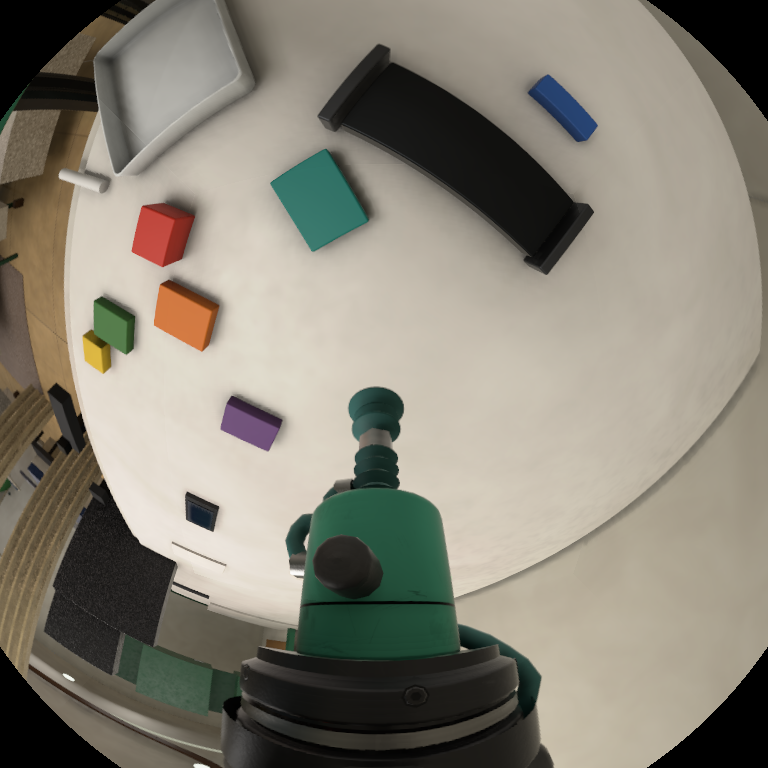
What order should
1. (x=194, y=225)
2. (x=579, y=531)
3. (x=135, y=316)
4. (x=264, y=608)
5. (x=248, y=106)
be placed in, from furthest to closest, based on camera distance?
(x=264, y=608)
(x=579, y=531)
(x=135, y=316)
(x=194, y=225)
(x=248, y=106)

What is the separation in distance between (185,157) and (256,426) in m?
0.321

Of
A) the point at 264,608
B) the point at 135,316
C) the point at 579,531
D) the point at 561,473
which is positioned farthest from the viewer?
the point at 264,608

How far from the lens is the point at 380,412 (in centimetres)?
10.8

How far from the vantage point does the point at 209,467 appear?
40.9 cm

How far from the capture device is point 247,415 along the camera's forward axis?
0.316m

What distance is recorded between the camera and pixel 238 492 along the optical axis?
1.475 ft

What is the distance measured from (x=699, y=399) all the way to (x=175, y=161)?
3.331 feet

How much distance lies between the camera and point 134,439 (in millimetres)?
376

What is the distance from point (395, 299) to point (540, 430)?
29.0 cm

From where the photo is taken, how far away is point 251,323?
267 millimetres

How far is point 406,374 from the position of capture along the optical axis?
0.308 meters

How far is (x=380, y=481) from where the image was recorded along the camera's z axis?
0.086m

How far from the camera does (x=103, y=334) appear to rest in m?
0.237

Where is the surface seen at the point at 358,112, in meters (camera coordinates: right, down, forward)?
(-0.020, -0.208, 0.142)

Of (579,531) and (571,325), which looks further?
(579,531)

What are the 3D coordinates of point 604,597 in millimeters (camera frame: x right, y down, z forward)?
(727, 704, 522)

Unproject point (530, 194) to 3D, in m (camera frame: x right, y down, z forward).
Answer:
(0.125, -0.162, 0.178)

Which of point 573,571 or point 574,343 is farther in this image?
point 573,571

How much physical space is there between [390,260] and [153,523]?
3.327 feet

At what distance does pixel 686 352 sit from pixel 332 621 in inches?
24.29

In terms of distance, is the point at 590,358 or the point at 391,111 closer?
the point at 391,111

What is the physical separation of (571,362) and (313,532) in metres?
0.356
